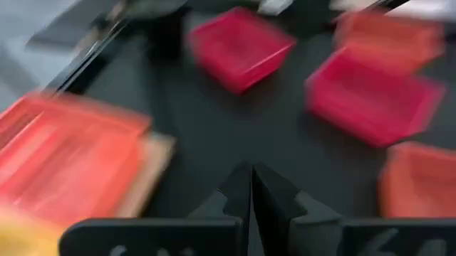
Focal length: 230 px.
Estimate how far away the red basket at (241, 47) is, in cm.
45.1
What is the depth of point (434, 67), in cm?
45.8
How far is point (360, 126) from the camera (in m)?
0.350
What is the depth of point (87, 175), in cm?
27.4
